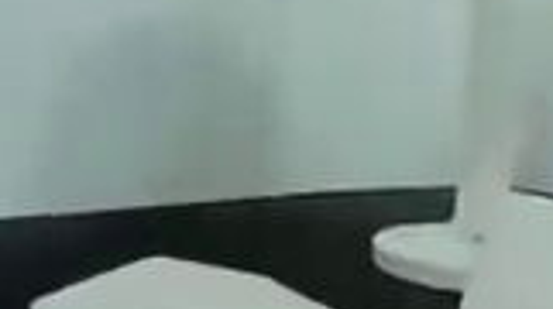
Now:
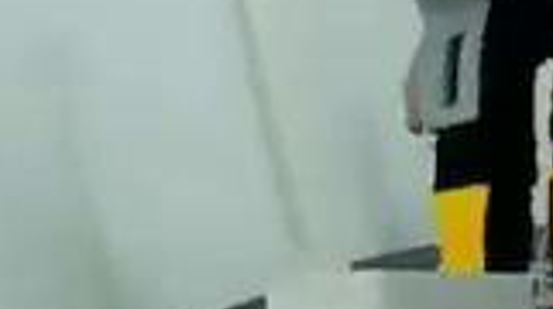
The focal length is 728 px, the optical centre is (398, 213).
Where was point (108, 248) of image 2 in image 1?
[288, 100]
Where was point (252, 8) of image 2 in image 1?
out of view
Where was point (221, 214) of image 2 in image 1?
[400, 103]
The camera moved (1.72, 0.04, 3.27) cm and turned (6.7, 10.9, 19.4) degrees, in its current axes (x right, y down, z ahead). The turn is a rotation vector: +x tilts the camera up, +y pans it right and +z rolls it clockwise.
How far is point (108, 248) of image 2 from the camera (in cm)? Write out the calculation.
In image 1: (288, 100)
Lens distortion: too large to triangulate
Depth by eye ~ 65.2 cm
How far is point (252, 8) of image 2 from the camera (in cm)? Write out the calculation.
In image 1: out of view, so can't triangulate
Depth by eye ~ 45.6 cm
